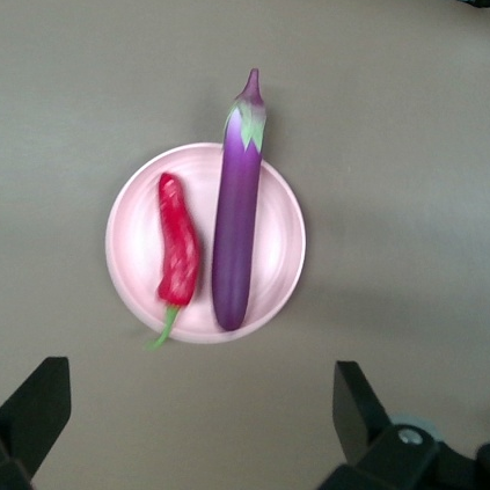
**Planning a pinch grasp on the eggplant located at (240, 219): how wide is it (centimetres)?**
Best guess: 3.5cm.

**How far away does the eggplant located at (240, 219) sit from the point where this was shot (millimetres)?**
It's about 418mm away.

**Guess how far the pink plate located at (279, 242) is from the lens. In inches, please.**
Roughly 18.2in.

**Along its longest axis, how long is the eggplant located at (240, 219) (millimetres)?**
around 248mm

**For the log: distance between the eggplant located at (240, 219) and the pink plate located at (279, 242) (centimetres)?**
It's about 6.6cm.

